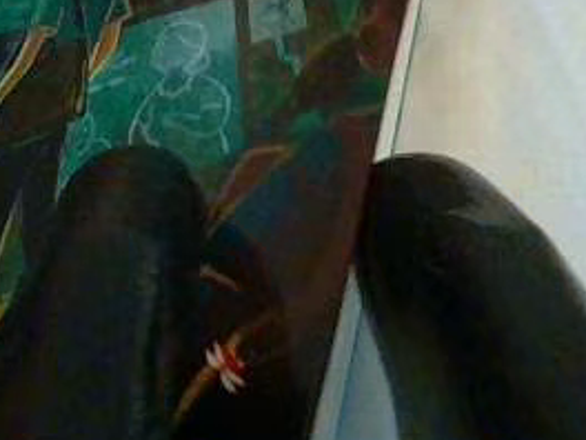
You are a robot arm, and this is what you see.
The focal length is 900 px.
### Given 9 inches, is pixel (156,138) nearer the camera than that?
yes

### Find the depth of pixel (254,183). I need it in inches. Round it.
around 5 inches

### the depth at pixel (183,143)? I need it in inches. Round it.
around 5 inches

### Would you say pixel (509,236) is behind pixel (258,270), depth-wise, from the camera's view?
no

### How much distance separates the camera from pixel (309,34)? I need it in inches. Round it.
around 5 inches

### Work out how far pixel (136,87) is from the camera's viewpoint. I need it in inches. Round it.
around 5 inches

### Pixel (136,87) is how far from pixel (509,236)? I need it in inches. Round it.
around 3 inches

